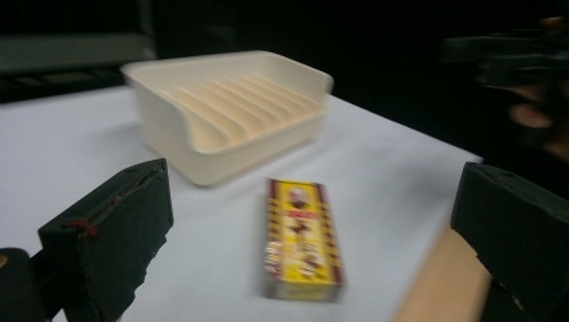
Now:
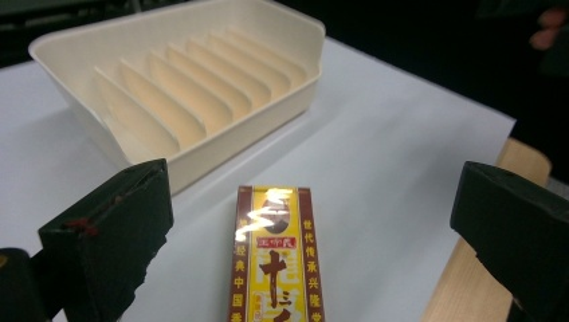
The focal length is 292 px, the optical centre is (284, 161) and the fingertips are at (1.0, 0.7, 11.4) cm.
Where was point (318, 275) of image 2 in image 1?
[336, 238]
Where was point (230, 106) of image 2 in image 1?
[262, 118]
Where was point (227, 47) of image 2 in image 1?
[255, 86]
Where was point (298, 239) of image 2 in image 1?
[318, 214]
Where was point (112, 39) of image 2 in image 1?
[176, 73]
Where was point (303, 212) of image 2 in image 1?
[321, 197]
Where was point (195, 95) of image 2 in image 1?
[233, 113]
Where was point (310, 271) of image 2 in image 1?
[329, 233]
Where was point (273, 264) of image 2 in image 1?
[300, 227]
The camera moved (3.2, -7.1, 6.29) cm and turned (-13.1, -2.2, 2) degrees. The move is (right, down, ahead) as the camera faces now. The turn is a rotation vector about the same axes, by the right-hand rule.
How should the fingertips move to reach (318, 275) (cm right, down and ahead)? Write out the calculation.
In image 1: (336, 238)
Lens distortion: small
Without the rotation = (336, 238) rotated by (13.1, 2.2, -2) degrees = (347, 168)
Parallax in y = 168 − 275 = -107 px
Pixels from centre = 168 − 161 = 7 px
Depth = (focal length × move down − pixels from centre × move ahead) / parallax = (292 × (-7.1) − 7 × 6.29) / (-107) = (-2073.2 − 44.03) / (-107) = -2117.23 / (-107) = 19.8 cm
Right of the camera = (x − centre x) × depth / focal length = (318 − 284) × 19.8 / 292 = 2.3 cm
Down from the camera = (y − centre y) × depth / focal length = (275 − 161) × 19.8 / 292 = 7.7 cm
Offset = (right, down, depth) − fingertips = (2.3, 7.7, 19.8) − (1.0, 0.7, 11.4) = (1.3, 7.0, 8.4) cm
Between the fingers? no
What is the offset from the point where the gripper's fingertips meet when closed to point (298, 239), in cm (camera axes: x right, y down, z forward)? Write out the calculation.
In image 1: (318, 214)
Lens distortion: small
Without the rotation = (318, 214) rotated by (13.1, 2.2, -2) degrees = (330, 145)
Parallax in y = 145 − 239 = -94 px
Pixels from centre = 145 − 161 = -16 px
Depth = (focal length × move down − pixels from centre × move ahead) / parallax = (292 × (-7.1) − (-16) × 6.29) / (-94) = (-2073.2 − (-100.64)) / (-94) = -1972.56 / (-94) = 21.0 cm
Right of the camera = (x − centre x) × depth / focal length = (298 − 284) × 21.0 / 292 = 1.0 cm
Down from the camera = (y − centre y) × depth / focal length = (239 − 161) × 21.0 / 292 = 5.6 cm
Offset = (right, down, depth) − fingertips = (1.0, 5.6, 21.0) − (1.0, 0.7, 11.4) = (0.0, 4.9, 9.6) cm
Between the fingers? no
